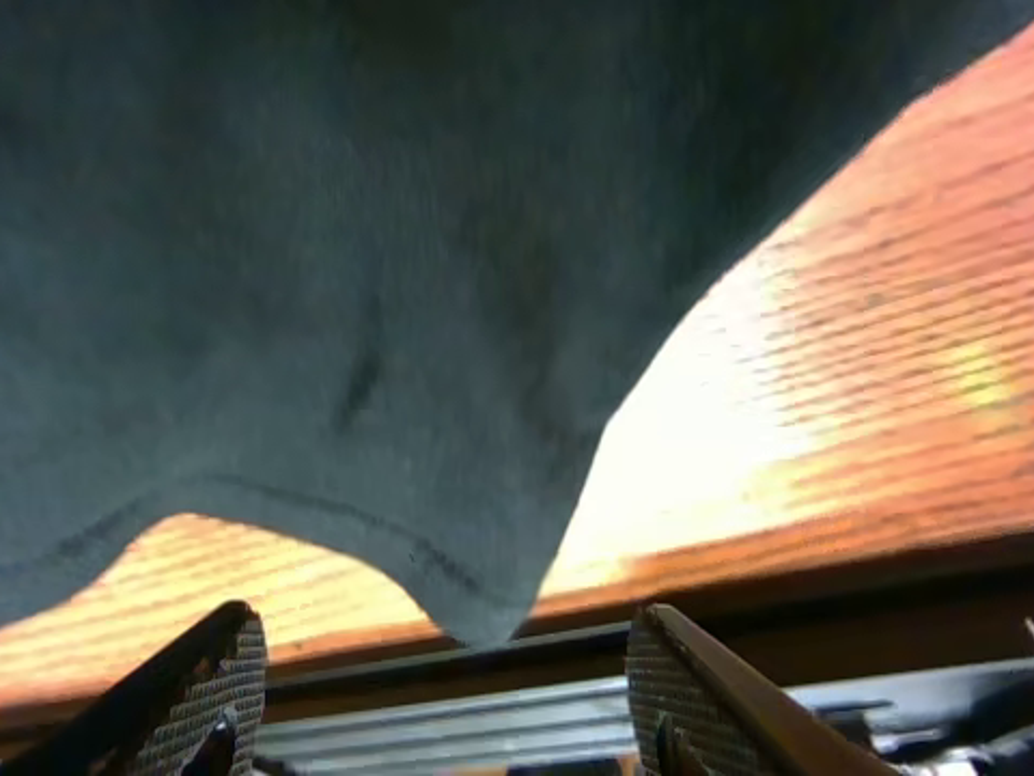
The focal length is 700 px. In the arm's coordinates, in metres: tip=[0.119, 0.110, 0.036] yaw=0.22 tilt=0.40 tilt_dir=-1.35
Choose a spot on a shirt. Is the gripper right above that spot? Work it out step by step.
Shirt: pixel (300, 257)
Spot straight below the gripper: (444, 411)
Offset right in the image ≈ -0.021 m
Offset up in the image ≈ 0.030 m
Image right, in the arm's axes = (cos(yaw), sin(yaw)) = (cos(0.22), sin(0.22)) = (0.976, 0.218)
Image up, in the arm's axes = (-sin(yaw), cos(yaw)) = (-0.218, 0.976)
Move = offset right × image right + offset up × image up = -0.021 × (0.976, 0.218) + 0.030 × (-0.218, 0.976) = (-0.027, 0.025) m
Target = tip + move = (0.119, 0.110) + (-0.027, 0.025) = (0.092, 0.135) m
Distance to move = √((-0.027)² + 0.025²) = 0.037 m
Lined up (within 0.02 m)? 0.037 ≥ 0.02, so no
